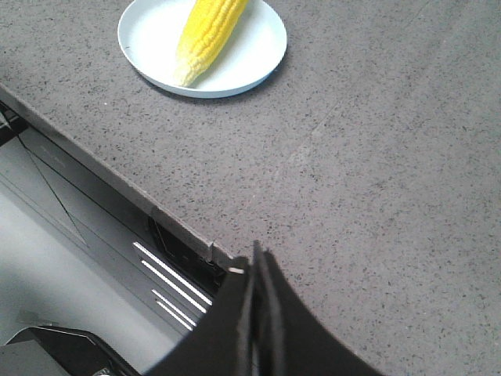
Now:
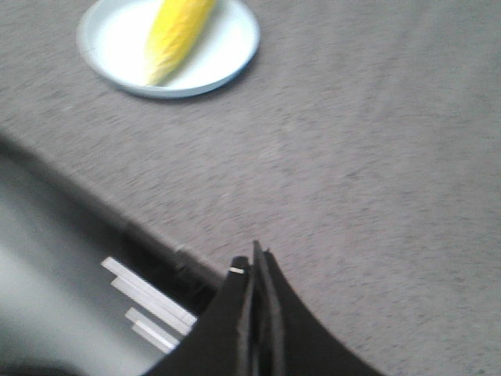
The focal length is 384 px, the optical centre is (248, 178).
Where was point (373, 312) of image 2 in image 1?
[395, 322]
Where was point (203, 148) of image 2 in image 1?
[233, 150]
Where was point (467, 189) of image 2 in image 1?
[493, 204]
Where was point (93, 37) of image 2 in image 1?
[130, 35]
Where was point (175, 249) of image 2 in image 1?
[205, 245]
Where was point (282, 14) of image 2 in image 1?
[315, 18]
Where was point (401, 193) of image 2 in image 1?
[426, 204]
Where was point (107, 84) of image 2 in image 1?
[142, 82]
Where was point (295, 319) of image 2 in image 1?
on the gripper
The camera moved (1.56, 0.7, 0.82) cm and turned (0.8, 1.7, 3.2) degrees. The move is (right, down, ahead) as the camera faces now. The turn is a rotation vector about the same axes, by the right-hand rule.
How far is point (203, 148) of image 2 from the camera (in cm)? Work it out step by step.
Match in image 1: (233, 150)
Lens distortion: small
With the camera's turn undone = (233, 150) rotated by (-0.8, -1.7, -3.2) degrees = (220, 157)
Parallax in x = 220 - 203 = 17 px
Pixels from centre = 220 - 248 = -28 px
Depth = (focal length × move right - pixels from centre × move ahead) / parallax = (384 × 1.56 - (-28) × 0.82) / 17 = (599.04 - (-22.96)) / 17 = 622 / 17 = 36.6 cm
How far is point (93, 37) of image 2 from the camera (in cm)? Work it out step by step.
Match in image 1: (130, 35)
Lens distortion: small
With the camera's turn undone = (130, 35) rotated by (-0.8, -1.7, -3.2) degrees = (110, 47)
Parallax in x = 110 - 93 = 17 px
Pixels from centre = 110 - 248 = -138 px
Depth = (focal length × move right - pixels from centre × move ahead) / parallax = (384 × 1.56 - (-138) × 0.82) / 17 = (599.04 - (-113.16)) / 17 = 712.2 / 17 = 41.9 cm
